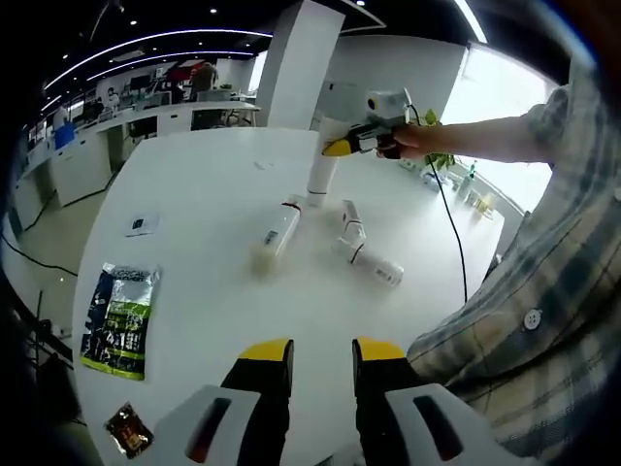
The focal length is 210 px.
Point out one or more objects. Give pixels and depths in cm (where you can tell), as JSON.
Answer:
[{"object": "table", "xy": [194, 185], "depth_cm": 38.1}, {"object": "snack packet", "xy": [118, 318]}, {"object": "small wrapper", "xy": [126, 429]}, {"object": "tall tube", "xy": [322, 167], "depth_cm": 37.4}]

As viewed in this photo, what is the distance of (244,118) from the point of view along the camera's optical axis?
3.120m

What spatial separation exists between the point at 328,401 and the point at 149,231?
355 millimetres

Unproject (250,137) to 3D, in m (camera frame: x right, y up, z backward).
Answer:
(-0.290, 0.457, -0.746)

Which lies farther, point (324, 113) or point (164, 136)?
point (324, 113)

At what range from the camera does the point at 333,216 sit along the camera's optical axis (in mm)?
410

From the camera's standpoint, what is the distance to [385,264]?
0.297m

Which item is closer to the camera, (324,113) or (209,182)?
(209,182)

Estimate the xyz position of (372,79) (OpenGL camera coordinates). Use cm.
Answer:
(76.3, 241.0, -216.8)

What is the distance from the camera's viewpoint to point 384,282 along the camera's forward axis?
30.1 cm

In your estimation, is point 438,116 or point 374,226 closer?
point 374,226

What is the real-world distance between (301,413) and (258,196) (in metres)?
0.381

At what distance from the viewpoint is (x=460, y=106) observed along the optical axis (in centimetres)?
150.9

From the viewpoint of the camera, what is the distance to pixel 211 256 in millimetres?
260

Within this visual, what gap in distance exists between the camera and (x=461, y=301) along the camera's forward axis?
0.314 m

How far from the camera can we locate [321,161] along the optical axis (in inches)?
14.43

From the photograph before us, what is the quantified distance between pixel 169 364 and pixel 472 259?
655mm

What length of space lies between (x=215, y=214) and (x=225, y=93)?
362.3 centimetres
